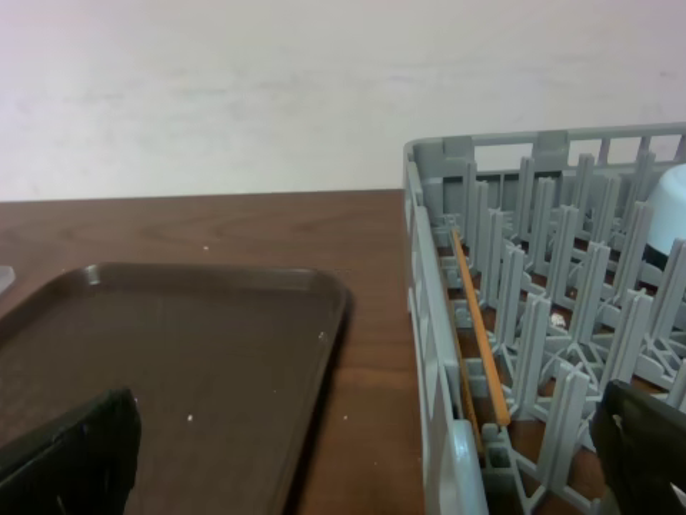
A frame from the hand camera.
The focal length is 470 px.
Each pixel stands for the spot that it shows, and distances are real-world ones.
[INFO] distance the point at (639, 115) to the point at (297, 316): 0.457 m.
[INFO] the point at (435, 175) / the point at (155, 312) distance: 0.302 m.
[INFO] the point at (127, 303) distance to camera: 0.434 m.
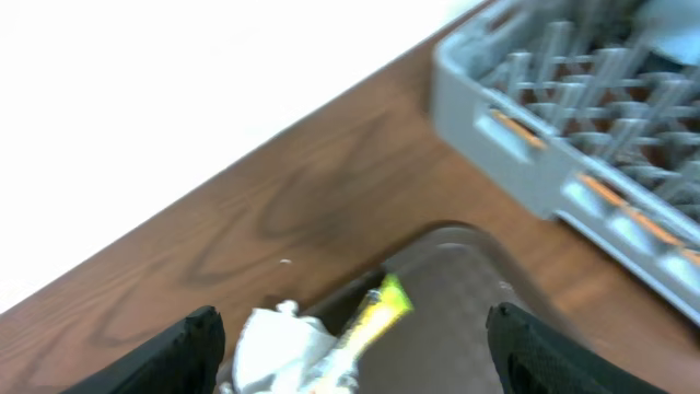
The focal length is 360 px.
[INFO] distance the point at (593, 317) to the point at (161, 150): 0.438 m.
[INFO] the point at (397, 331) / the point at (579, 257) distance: 0.178 m.
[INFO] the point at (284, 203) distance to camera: 0.406 m.
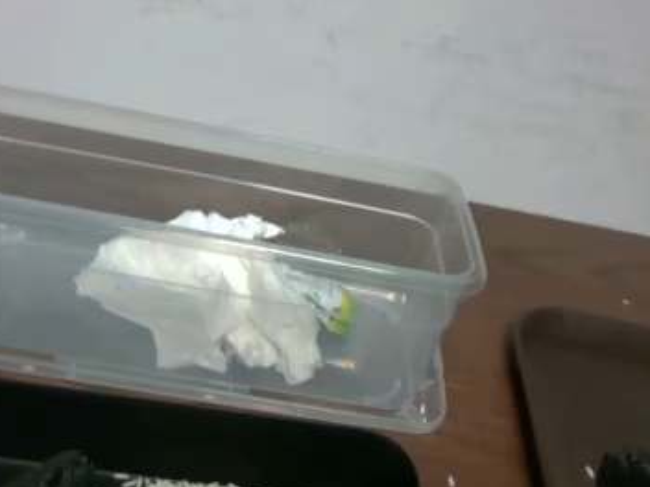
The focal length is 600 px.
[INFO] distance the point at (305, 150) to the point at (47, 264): 0.167 m.
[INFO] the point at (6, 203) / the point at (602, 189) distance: 0.549 m.
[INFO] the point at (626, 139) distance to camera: 0.584 m.
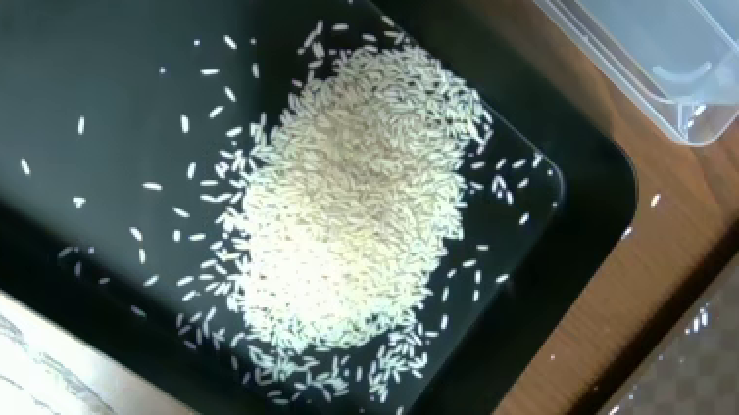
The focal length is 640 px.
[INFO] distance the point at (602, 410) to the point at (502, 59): 0.186 m.
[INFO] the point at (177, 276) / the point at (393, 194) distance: 0.101 m.
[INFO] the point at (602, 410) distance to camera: 0.327 m.
